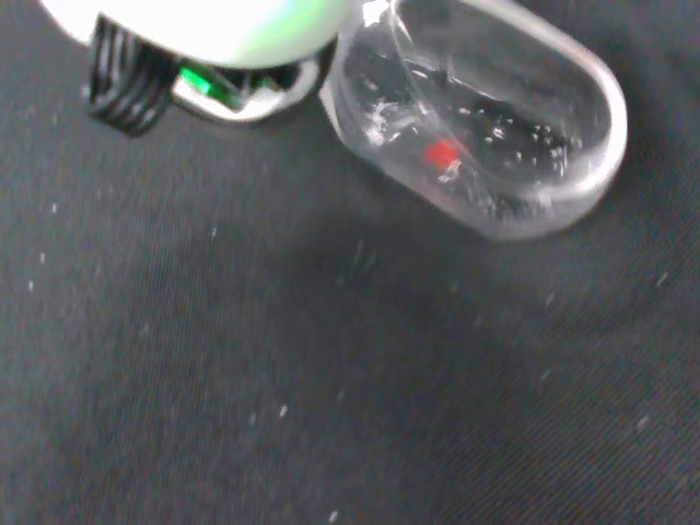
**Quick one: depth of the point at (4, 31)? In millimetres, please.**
195

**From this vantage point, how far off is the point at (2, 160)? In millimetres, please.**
164

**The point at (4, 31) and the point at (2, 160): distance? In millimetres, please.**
55

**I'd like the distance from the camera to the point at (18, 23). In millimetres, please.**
197

